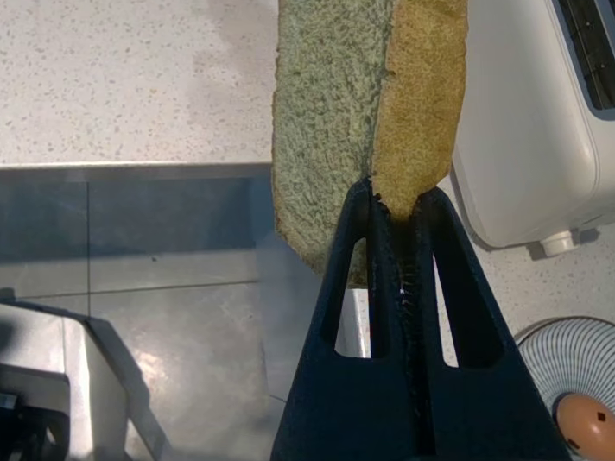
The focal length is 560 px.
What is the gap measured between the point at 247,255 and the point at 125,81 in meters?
0.884

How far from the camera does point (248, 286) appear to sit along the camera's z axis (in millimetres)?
1295

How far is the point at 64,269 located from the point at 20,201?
0.579 feet

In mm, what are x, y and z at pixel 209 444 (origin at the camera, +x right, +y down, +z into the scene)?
(-209, 456, 1210)

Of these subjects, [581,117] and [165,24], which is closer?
[581,117]

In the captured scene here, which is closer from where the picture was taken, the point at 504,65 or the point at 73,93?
the point at 504,65

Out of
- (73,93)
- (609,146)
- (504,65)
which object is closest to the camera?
(609,146)

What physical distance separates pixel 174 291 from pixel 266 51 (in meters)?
0.877

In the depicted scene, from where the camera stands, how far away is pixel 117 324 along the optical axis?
1.226 m

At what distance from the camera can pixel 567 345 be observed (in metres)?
0.456

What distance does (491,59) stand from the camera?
39.5 cm

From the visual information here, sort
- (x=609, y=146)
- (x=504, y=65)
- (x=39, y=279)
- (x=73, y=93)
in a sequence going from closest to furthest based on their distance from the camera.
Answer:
(x=609, y=146) < (x=504, y=65) < (x=73, y=93) < (x=39, y=279)

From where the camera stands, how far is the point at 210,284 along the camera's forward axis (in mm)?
1282

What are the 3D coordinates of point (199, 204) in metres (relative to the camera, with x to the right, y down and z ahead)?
(-0.251, -0.062, 1.321)

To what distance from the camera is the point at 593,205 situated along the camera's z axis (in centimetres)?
35.4

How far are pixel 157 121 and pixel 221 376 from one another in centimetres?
89.8

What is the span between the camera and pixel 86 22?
44.9 centimetres

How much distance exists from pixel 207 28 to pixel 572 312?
0.402 metres

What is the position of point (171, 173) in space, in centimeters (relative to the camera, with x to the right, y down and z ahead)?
(-11.0, -4.6, 46.0)

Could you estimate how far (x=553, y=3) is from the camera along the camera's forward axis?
343mm

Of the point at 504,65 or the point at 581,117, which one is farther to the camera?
the point at 504,65

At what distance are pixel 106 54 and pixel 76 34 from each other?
0.092ft

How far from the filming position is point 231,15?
47.7cm
